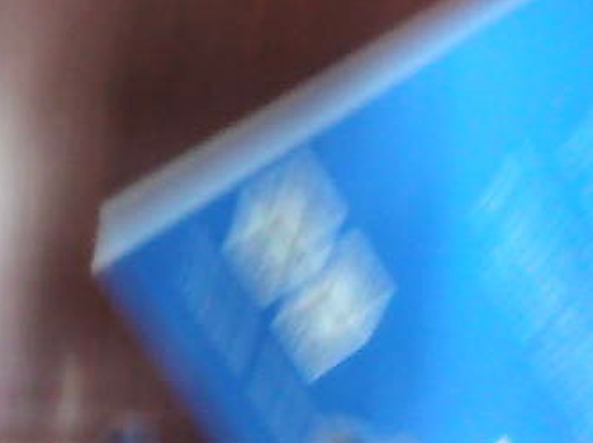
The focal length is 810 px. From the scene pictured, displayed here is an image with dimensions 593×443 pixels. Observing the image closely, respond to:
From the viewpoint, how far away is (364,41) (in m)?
0.23

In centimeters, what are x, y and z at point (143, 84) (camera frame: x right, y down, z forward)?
(-4.1, -3.7, 21.6)

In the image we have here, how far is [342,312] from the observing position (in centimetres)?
21.2

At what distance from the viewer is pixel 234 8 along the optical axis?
219 mm

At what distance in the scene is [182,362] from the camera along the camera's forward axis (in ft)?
0.67

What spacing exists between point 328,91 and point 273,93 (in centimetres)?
1.6

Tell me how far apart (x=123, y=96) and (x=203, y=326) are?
0.06m

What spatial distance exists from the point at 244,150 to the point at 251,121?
0.64 inches

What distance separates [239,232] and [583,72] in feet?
0.35

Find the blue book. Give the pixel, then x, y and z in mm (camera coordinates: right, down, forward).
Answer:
(581, 246), at (80, 7, 227)

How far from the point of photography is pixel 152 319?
203 mm

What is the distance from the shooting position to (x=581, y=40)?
22.2 centimetres

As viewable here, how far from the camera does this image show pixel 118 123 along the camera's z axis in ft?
0.70

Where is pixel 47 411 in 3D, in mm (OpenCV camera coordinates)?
(-65, 49, 219)

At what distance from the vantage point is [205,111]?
0.22 meters
